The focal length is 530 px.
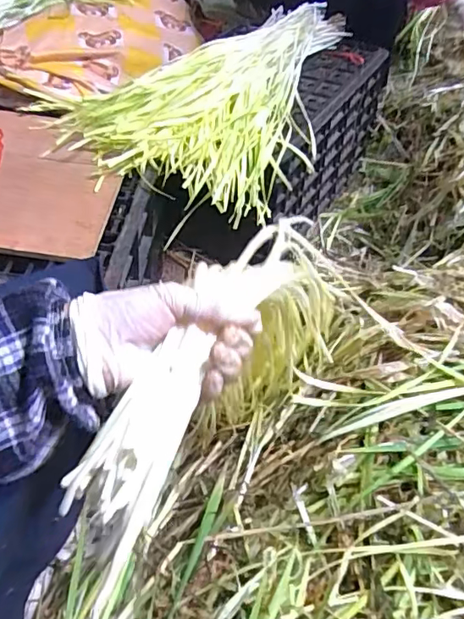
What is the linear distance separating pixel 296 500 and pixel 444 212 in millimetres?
616

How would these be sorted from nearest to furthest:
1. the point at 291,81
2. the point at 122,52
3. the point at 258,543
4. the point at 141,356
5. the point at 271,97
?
1. the point at 141,356
2. the point at 258,543
3. the point at 271,97
4. the point at 291,81
5. the point at 122,52

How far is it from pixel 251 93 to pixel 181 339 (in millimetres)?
608

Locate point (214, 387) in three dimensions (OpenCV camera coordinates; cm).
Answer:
(-1.1, 4.5, 32.1)

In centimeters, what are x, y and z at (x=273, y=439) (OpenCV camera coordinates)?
(4.4, 14.4, 62.1)

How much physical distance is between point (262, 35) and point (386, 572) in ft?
2.800

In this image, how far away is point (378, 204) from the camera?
110.0 centimetres

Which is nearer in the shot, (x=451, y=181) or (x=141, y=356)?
(x=141, y=356)

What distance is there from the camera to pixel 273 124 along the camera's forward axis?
0.825 metres

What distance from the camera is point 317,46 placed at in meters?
1.052

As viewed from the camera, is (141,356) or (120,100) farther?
(120,100)

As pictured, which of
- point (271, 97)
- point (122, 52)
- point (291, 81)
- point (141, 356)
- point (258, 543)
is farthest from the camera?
point (122, 52)

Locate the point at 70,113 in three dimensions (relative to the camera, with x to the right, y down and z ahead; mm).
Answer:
(-241, -292, 748)

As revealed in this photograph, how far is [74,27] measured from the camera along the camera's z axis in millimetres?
1157

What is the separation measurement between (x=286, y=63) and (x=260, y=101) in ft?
0.638

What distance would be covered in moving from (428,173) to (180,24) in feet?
2.459

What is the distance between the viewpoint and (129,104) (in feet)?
2.372

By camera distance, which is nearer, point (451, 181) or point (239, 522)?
point (239, 522)

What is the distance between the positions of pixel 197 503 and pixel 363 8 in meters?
1.003

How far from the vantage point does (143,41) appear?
1208mm

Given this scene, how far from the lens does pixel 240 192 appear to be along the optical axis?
75.4 centimetres

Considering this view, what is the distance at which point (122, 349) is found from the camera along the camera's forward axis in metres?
0.328

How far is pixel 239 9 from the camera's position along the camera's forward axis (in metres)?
1.249
